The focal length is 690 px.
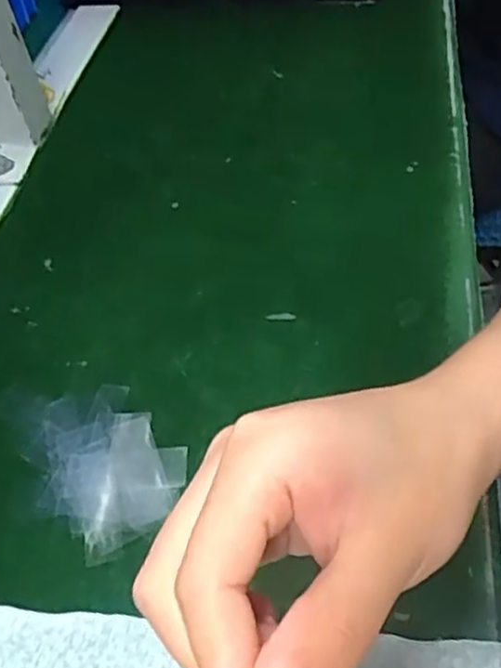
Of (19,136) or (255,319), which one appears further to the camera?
(19,136)

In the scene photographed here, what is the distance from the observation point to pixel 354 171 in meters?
0.45

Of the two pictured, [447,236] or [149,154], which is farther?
[149,154]

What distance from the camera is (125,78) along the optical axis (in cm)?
54.1

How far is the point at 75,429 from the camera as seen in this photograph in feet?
1.13

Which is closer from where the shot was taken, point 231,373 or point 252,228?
point 231,373

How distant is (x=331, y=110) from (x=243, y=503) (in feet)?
1.38

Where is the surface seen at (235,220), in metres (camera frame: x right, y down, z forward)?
(-0.008, -0.069, 0.421)

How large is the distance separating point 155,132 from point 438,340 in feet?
0.87

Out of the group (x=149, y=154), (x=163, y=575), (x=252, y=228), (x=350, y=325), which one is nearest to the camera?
(x=163, y=575)

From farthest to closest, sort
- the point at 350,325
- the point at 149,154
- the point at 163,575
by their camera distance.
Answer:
the point at 149,154 → the point at 350,325 → the point at 163,575

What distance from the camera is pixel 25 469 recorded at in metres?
0.33

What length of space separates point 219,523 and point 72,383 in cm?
21.1

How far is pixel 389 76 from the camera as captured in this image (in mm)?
555

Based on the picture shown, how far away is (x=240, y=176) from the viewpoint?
449mm

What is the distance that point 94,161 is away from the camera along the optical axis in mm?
486

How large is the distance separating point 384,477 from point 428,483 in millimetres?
13

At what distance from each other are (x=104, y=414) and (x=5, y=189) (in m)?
0.21

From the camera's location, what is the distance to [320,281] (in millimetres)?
385

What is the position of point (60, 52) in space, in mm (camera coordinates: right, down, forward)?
(-155, -232, 582)

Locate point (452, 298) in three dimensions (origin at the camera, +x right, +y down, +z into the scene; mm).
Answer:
(111, -19, 368)

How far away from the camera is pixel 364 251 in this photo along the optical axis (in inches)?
15.47
